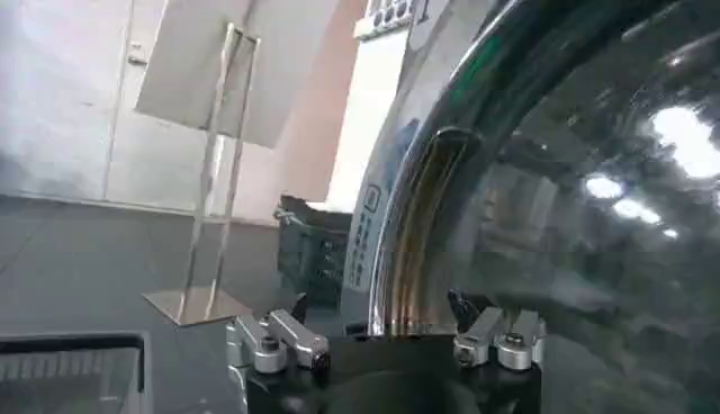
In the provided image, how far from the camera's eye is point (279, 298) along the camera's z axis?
1637 millimetres

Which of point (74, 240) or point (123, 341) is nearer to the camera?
point (123, 341)

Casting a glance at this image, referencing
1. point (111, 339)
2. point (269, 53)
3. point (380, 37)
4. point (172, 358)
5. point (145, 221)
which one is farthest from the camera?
point (145, 221)

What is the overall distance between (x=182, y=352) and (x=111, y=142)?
228.4cm

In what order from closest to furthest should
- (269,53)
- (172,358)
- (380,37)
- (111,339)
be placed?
(111,339) → (172,358) → (269,53) → (380,37)

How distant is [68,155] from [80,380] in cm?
262.8

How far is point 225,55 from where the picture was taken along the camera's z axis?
1272mm

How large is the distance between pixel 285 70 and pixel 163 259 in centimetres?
113.6

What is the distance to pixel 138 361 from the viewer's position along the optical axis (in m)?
0.649

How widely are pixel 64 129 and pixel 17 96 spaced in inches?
11.90

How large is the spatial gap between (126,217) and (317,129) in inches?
63.23

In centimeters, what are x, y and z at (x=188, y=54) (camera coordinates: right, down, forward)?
(-58.4, -53.0, 122.6)

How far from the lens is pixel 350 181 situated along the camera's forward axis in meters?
1.964

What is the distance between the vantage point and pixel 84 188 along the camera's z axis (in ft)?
8.836

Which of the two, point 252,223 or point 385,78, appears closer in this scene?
point 385,78

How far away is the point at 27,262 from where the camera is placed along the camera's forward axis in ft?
4.879

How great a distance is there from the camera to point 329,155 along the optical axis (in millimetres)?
3330

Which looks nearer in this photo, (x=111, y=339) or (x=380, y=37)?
(x=111, y=339)

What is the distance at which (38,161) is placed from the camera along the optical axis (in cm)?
254.3

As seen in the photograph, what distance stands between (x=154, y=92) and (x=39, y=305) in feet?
2.544

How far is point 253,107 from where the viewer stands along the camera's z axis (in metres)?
1.471

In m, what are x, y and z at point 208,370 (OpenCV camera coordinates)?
(-0.431, 0.432, 1.024)

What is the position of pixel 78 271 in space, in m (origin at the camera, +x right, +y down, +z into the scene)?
(-1.165, 0.233, 1.500)
